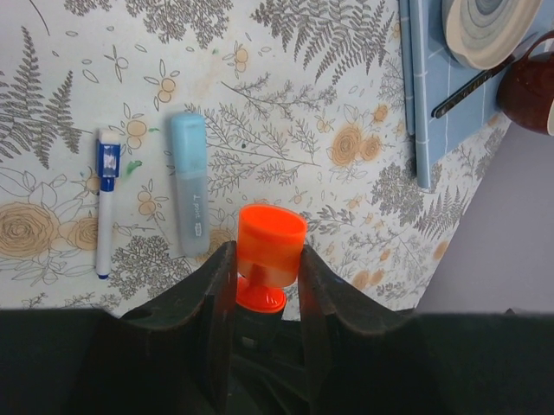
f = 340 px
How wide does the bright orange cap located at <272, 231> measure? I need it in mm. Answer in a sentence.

My estimate is 26 mm.

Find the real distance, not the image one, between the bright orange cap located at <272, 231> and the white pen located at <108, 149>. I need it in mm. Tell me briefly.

About 141 mm, straight-line.

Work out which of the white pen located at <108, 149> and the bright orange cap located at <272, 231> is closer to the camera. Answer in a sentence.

The bright orange cap is the nearer one.

